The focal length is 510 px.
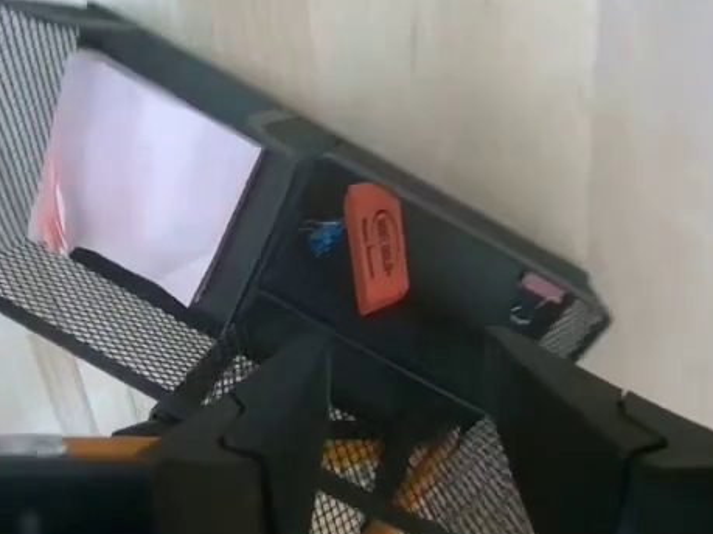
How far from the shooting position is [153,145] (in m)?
0.19

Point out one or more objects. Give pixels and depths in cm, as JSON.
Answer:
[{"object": "flat orange-red eraser", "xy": [379, 269], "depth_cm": 18.1}]

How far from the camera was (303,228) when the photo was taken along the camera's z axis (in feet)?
0.63

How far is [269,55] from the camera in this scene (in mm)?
180

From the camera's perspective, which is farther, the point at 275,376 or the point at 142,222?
the point at 142,222

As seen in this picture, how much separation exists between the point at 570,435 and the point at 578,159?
5.15 inches

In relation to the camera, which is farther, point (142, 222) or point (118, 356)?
point (142, 222)

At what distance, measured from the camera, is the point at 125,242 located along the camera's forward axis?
209 mm

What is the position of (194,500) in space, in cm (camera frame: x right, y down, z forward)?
(-1.2, 1.7, 3.7)

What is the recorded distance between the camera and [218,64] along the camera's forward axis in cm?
18.5

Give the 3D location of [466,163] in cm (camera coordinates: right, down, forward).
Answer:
(4.0, -3.7, 18.0)

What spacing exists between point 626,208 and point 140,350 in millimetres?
183

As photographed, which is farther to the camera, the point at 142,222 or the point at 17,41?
the point at 142,222

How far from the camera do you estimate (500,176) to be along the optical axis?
179 mm

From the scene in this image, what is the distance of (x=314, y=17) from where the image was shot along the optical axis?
0.17 meters

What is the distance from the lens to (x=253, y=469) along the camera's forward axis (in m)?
0.05

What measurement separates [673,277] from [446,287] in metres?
0.08

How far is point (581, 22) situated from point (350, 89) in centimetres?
7.8
